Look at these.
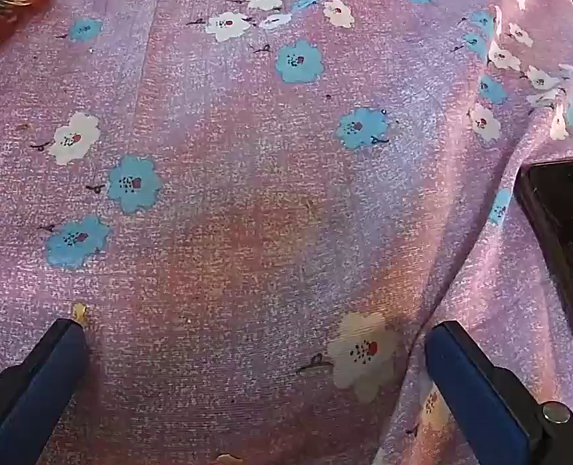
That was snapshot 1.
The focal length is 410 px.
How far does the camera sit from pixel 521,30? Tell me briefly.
Around 21.7 centimetres.
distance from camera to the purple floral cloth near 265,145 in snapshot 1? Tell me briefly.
About 15.1 centimetres from the camera.
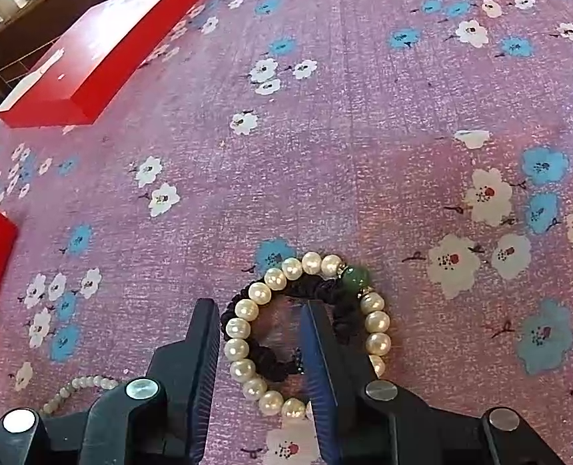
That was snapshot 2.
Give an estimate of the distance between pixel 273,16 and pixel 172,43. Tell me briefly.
About 12.0 centimetres, straight-line.
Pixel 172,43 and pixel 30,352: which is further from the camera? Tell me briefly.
That would be pixel 172,43.
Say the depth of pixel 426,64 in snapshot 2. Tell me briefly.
22.8 centimetres, roughly.
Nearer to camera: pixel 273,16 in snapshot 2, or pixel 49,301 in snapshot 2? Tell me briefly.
Pixel 49,301 in snapshot 2 sits closer.
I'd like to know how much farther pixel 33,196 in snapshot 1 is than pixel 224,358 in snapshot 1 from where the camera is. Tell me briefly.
The gap is 2.2 centimetres.
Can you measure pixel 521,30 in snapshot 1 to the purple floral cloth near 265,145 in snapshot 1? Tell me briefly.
The distance is about 20.5 centimetres.
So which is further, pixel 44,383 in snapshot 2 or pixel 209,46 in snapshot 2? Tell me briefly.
Probably pixel 209,46 in snapshot 2.
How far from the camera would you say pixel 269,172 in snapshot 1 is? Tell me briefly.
Roughly 14.5 centimetres.
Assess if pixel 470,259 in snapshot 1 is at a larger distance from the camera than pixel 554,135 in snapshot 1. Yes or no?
no
